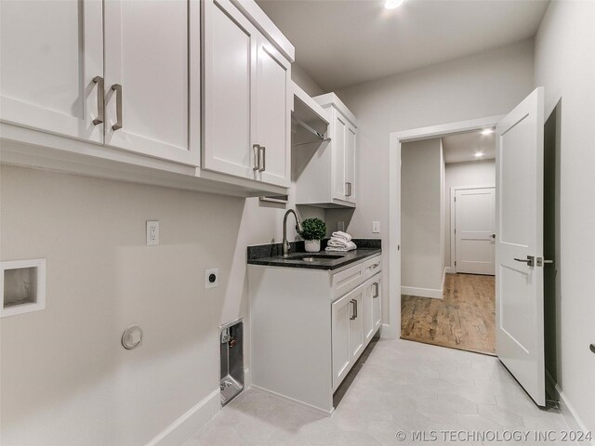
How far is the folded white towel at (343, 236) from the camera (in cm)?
269.1
